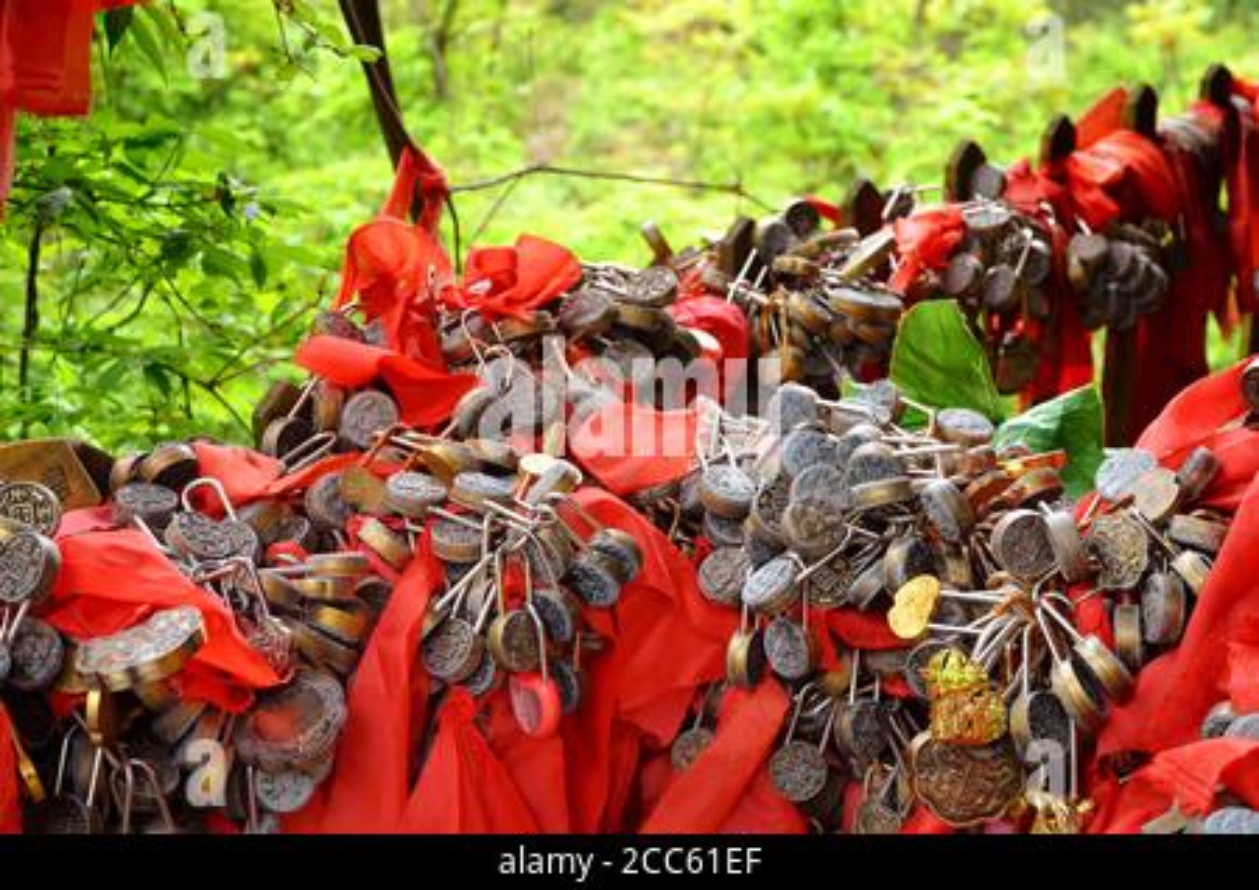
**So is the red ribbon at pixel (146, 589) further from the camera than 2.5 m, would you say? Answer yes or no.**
no

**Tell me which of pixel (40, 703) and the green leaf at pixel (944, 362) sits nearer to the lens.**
pixel (40, 703)

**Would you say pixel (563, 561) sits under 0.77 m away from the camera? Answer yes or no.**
no

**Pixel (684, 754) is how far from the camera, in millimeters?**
1963 mm

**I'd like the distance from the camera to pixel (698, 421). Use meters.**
2.064 m

